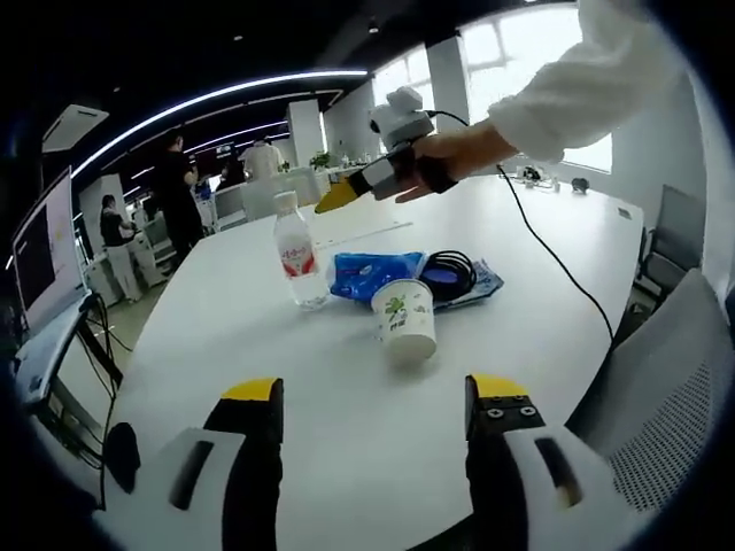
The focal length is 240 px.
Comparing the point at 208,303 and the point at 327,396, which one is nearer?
the point at 327,396

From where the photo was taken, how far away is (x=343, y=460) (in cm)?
15.9

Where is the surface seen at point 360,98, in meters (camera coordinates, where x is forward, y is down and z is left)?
(4.395, -3.906, 0.323)

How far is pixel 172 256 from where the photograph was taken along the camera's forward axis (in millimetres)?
2197

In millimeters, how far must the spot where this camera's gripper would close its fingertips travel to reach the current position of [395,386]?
124

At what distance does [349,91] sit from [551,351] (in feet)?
20.691

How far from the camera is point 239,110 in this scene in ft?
13.218

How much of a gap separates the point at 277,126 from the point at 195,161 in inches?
140.56

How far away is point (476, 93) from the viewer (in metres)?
2.123

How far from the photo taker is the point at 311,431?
0.613ft

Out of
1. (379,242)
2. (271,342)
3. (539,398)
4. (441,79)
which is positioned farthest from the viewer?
(441,79)

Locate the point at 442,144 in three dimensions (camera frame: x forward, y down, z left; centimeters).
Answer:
(25.4, -15.5, -8.2)

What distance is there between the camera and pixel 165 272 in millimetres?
2366

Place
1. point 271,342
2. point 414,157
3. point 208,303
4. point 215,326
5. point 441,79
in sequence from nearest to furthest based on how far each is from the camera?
point 414,157, point 271,342, point 215,326, point 208,303, point 441,79

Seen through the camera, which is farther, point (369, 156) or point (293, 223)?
point (369, 156)

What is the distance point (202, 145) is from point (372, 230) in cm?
628.2

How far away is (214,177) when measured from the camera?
8.657ft

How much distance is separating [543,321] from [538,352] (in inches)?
2.44

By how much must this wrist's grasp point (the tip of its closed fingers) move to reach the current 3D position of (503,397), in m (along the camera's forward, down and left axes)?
(-0.049, -0.002, -0.053)

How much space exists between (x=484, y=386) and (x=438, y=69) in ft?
12.095

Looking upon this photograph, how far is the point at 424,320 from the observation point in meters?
0.236

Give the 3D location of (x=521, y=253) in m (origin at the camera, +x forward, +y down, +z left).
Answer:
(0.444, -0.042, -0.311)

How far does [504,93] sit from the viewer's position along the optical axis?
70.87 inches

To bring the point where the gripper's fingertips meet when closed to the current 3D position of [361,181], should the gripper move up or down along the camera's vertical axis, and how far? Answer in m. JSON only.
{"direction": "up", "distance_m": 0.155}

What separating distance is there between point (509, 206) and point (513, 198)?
156mm

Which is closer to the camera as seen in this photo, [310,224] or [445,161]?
[445,161]

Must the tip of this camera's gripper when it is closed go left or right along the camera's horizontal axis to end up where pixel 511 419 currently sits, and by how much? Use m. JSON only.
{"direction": "right", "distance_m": 0.051}
